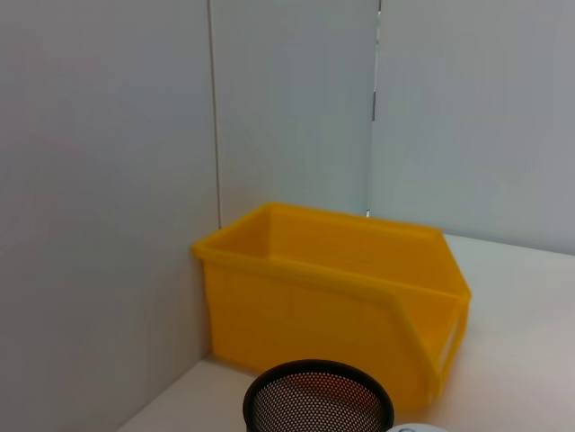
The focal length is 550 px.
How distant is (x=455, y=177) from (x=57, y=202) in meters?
0.602

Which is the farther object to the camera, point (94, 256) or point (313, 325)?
point (313, 325)

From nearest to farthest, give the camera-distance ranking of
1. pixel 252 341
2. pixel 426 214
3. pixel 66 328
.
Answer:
1. pixel 66 328
2. pixel 252 341
3. pixel 426 214

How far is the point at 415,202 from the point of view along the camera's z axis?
84.1cm

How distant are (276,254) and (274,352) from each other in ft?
0.445

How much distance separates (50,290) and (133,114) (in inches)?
5.26

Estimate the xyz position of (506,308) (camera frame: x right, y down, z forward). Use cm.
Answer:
(24.9, 10.0, 61.3)

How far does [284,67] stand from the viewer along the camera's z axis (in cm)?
57.5

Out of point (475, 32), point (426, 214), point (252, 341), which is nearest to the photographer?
point (252, 341)

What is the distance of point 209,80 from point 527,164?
1.601 feet

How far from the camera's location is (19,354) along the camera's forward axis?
342 millimetres

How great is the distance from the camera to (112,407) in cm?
42.6

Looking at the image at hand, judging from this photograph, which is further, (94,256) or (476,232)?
(476,232)

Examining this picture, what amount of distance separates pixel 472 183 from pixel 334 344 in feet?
1.466

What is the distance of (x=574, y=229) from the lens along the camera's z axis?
748 millimetres

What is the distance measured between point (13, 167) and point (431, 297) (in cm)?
37.4

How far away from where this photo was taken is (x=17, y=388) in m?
0.345

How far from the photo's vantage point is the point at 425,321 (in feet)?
1.733

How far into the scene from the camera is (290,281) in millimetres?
440

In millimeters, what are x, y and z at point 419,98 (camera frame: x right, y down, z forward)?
(197, -172, 790)

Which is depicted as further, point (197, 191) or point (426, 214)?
point (426, 214)

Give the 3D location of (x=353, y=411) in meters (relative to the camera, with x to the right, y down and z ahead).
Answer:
(0.042, 0.114, 0.325)

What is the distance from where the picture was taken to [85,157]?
1.189 feet
